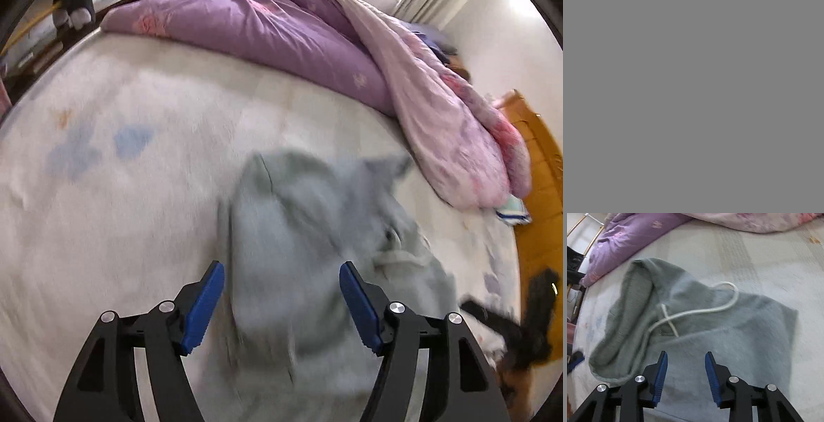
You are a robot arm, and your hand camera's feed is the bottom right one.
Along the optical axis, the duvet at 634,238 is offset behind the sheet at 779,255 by 19.7 cm.
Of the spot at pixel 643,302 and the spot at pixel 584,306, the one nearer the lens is the spot at pixel 643,302.
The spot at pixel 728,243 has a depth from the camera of 28.8 cm.
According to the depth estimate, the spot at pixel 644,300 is 26.7 cm from the camera.
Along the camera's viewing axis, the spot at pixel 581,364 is 43.6 cm out.
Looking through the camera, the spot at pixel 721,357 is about 21.0 cm away.
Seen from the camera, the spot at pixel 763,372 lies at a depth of 17.6 cm.
